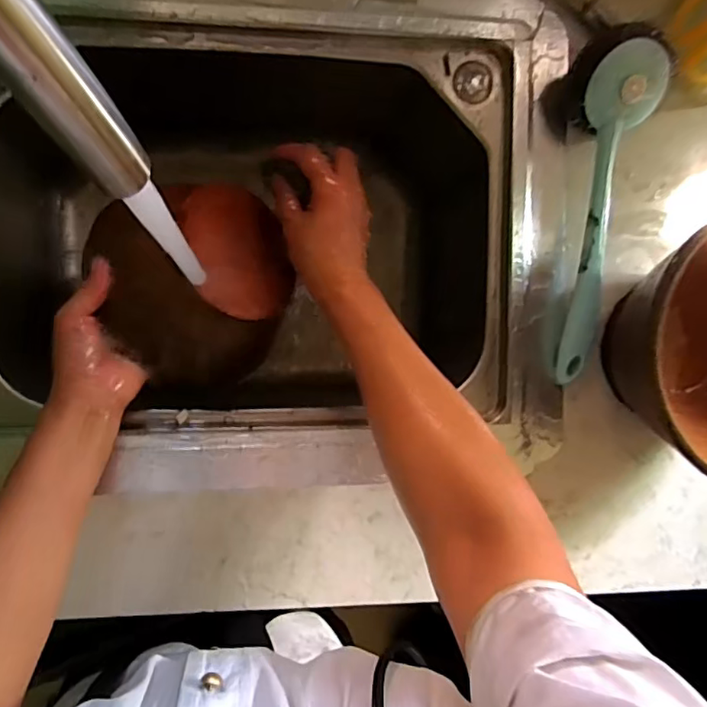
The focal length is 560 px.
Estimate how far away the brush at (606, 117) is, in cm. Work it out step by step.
Edge pixels: (653, 30), (553, 377)
Physical size across the line of sight: about 29.3 cm
Apparent size = sqrt((653 - 553)^2 + (377 - 30)^2) = 361 px
Depth = focal length * physical size / apparent size = 560 * 29.3 / 361 = 45.5 cm
